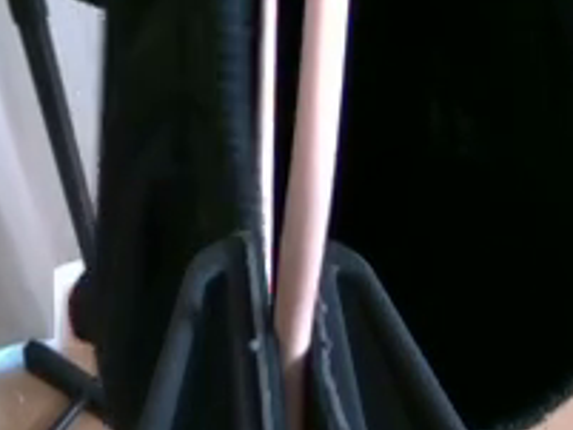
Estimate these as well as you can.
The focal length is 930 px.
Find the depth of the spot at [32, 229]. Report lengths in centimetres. Approximately 125.6 centimetres.
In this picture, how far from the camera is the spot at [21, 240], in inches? Approximately 46.9 inches.
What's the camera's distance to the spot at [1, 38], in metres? Approximately 1.043 metres.
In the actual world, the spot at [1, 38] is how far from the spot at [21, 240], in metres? Approximately 0.277 metres.
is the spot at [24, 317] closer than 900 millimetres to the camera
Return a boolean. False
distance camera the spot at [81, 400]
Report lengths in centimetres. Approximately 128.6 centimetres.
